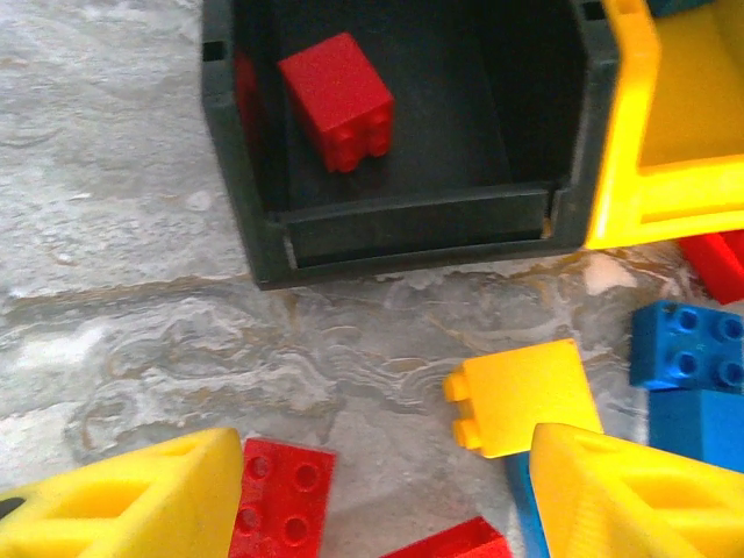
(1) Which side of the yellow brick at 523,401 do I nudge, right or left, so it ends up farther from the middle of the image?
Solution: left
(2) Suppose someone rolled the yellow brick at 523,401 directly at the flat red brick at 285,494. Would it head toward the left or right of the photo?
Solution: left
